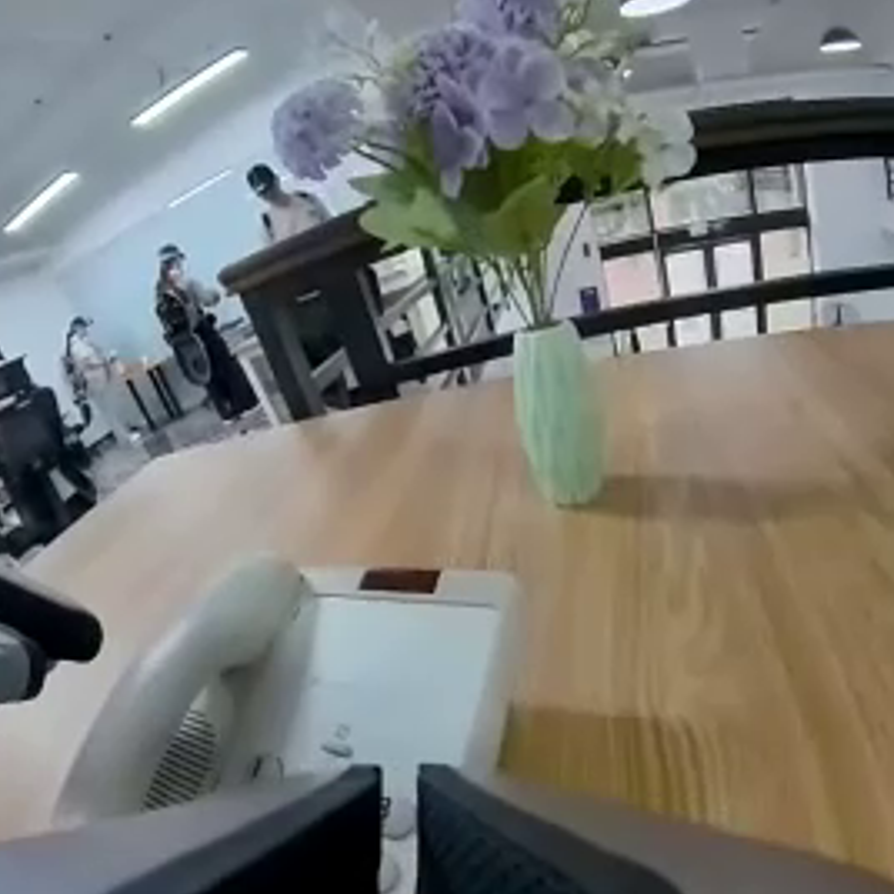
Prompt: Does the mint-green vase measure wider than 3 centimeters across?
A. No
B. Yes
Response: B

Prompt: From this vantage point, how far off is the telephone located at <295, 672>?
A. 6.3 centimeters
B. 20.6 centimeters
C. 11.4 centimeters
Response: B

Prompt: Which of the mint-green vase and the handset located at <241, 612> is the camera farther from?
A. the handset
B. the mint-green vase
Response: B

